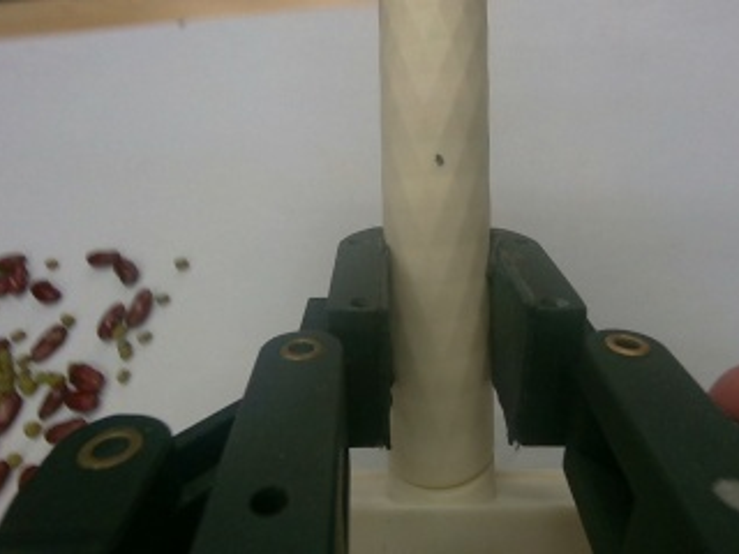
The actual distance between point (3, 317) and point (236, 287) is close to 4.4 inches.
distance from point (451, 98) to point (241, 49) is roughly 10.3 inches
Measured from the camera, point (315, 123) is 9.7 inches away.
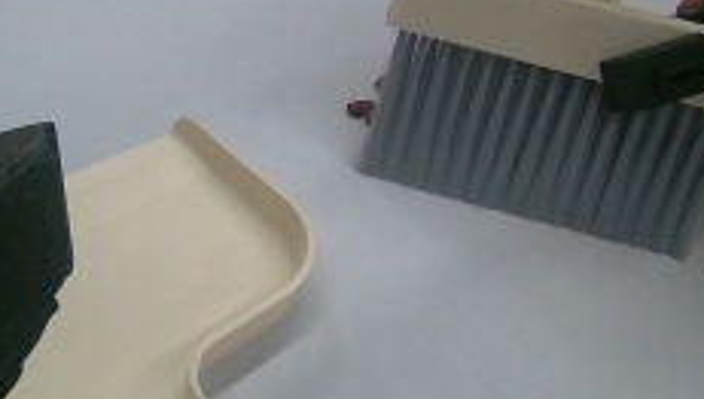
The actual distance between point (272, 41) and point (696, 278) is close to 9.5 inches.
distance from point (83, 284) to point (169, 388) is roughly 1.9 inches
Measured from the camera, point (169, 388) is 8.0 inches away.
